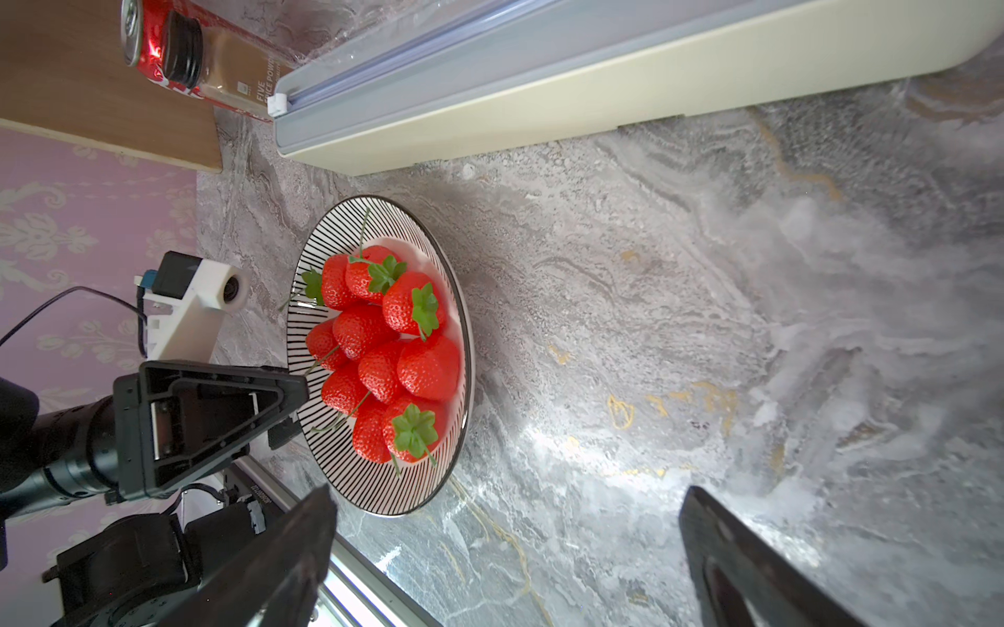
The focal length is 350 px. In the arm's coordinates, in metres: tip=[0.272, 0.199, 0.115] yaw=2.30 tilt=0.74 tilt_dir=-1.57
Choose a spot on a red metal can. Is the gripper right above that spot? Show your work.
Red metal can: at (144, 42)
Where the gripper would land: (620, 413)
Error right in the picture ≈ -0.310 m
Error up in the picture ≈ 0.232 m
Picture right, in the arm's axes = (cos(yaw), sin(yaw)) = (cos(2.30), sin(2.30)) = (-0.666, 0.746)
Picture up, in the arm's axes = (-sin(yaw), cos(yaw)) = (-0.746, -0.666)
Move = error right × picture right + error up × picture up = -0.310 × (-0.666, 0.746) + 0.232 × (-0.746, -0.666) = (0.033, -0.386) m
Target = tip + move = (0.272, 0.199) + (0.033, -0.386) = (0.305, -0.187) m
Length of the move = √(0.033² + (-0.386)²) = 0.387 m
Lined up (within 0.02 m)? 0.387 ≥ 0.02, so no
